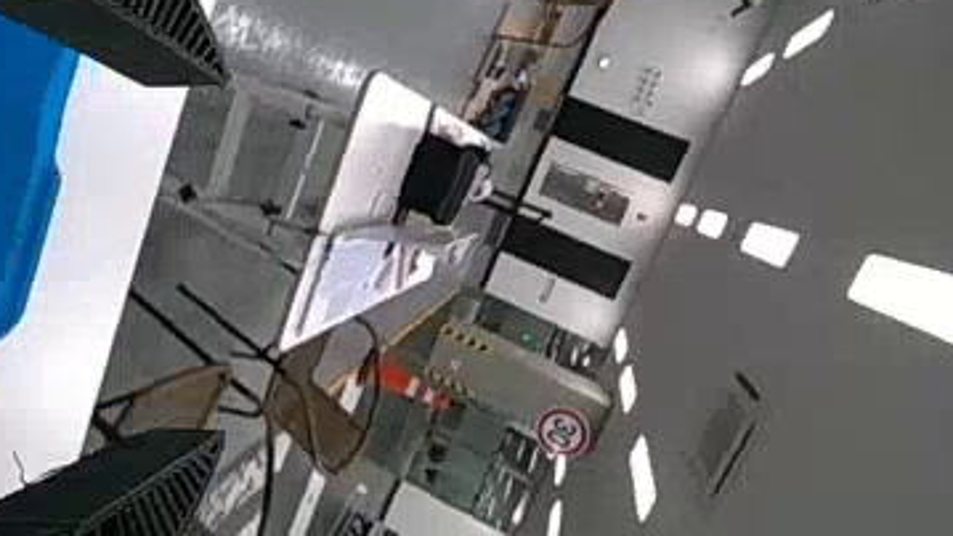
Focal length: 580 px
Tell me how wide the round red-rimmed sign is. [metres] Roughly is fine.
approximately 0.5 m
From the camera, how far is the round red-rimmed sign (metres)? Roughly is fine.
approximately 4.9 m
